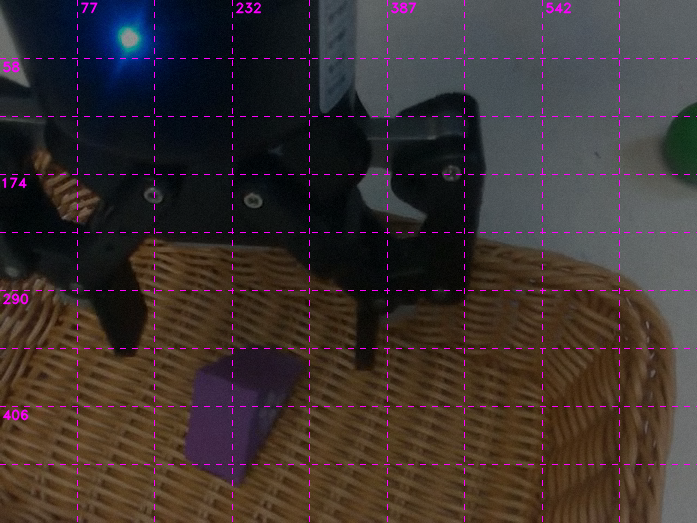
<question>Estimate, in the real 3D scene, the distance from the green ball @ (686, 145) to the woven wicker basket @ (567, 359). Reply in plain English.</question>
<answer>Around 14 cm.</answer>
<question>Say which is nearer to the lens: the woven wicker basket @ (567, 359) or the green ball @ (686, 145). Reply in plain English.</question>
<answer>Closer: the woven wicker basket</answer>
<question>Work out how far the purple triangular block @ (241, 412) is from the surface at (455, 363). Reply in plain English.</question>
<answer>roughly 10 cm</answer>
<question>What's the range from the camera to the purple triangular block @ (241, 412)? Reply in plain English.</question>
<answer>26 cm, roughly.</answer>
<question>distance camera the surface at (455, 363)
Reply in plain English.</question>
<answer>About 30 cm from the camera.</answer>
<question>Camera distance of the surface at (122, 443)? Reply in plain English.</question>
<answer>I'd say 29 cm.</answer>
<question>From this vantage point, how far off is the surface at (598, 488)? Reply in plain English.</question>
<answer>The camera is 23 cm from the surface at (598, 488).</answer>
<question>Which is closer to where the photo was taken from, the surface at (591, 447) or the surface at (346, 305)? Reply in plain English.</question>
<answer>The closer one is the surface at (591, 447).</answer>
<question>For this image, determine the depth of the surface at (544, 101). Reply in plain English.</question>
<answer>Looks like 40 cm.</answer>
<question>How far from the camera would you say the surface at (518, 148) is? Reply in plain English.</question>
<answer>The depth is 38 cm.</answer>
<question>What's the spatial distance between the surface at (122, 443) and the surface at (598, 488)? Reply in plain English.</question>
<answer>Approximately 19 cm.</answer>
